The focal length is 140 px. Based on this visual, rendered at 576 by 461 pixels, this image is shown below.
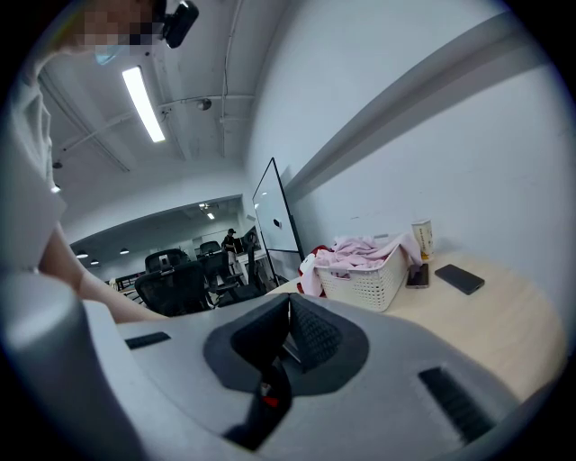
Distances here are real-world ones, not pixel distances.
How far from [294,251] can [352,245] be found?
80.7 centimetres

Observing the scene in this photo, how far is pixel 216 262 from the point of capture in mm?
1916

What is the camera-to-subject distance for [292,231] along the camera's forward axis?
1160 millimetres

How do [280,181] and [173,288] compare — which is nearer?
[173,288]

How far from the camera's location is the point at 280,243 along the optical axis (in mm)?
1513

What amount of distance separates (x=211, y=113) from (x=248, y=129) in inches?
27.93

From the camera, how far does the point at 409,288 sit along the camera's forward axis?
322 millimetres

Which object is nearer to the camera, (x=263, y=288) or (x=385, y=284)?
(x=385, y=284)

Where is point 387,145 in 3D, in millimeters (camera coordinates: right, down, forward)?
(481, -405, 520)

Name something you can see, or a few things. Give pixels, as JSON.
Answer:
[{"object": "strip light", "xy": [144, 103]}]

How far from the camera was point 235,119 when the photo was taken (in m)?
1.79

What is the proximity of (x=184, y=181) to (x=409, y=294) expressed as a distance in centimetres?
369.4

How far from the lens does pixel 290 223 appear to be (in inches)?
45.29

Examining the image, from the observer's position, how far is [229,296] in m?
1.33

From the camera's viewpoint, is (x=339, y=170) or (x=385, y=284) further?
(x=339, y=170)

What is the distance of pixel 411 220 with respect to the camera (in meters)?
0.53

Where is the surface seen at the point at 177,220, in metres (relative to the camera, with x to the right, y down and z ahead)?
(-3.535, -0.245, 3.596)

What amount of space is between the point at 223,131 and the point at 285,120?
175.7 cm
